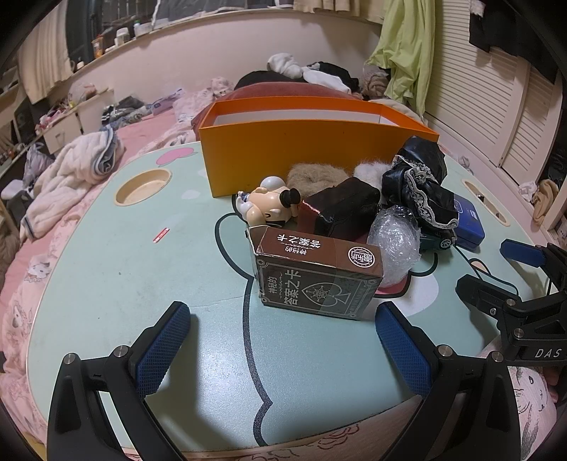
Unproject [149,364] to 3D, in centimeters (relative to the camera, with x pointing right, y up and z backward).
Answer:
(-5.1, -4.7, -6.1)

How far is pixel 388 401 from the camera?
77mm

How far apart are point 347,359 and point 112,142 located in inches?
38.40

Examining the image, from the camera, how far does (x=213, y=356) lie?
0.097 m

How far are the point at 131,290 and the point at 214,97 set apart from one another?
1.112 m

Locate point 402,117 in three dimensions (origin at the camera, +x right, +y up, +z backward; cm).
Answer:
(15.9, 16.6, -22.6)

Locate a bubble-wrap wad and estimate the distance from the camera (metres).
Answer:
(393, 244), 0.109 metres

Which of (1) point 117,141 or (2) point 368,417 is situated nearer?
(2) point 368,417

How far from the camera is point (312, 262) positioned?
0.291 ft

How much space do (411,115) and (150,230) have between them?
1.025 meters

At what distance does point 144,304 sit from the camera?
4.56 inches

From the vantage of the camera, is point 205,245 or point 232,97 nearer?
point 205,245

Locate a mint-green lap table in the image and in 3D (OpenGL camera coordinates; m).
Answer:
(106, 277), at (-0.139, -0.028, -0.128)

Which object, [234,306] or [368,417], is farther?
[234,306]

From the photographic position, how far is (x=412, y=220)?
0.117m

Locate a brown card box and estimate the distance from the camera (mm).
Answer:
(315, 277), 93 mm

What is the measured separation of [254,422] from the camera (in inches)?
2.93

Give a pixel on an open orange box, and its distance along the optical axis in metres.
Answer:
[311, 149], 0.167 metres

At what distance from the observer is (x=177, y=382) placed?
0.085 metres

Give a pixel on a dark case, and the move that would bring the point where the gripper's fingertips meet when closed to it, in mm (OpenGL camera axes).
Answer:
(340, 209), offset (32, 53, 12)

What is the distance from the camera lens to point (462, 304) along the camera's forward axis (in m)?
0.111

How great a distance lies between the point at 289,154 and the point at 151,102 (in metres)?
1.508

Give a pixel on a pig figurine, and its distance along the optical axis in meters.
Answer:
(266, 205), 0.142 meters
